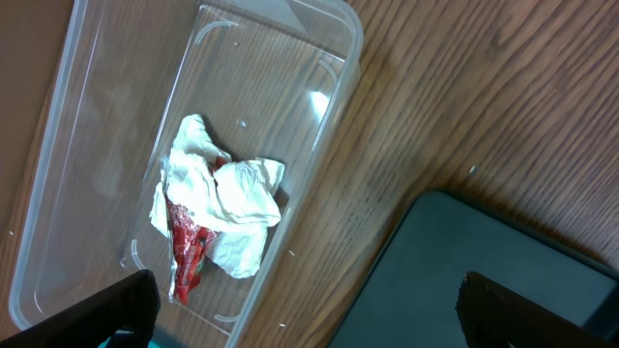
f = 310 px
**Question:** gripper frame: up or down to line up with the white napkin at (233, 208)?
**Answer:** down

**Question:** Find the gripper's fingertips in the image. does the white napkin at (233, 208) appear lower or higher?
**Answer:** higher

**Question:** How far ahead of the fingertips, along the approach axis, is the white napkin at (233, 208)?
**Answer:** 15.2cm

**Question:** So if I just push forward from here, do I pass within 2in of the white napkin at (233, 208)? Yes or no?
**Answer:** no

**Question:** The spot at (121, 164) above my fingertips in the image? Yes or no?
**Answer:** yes

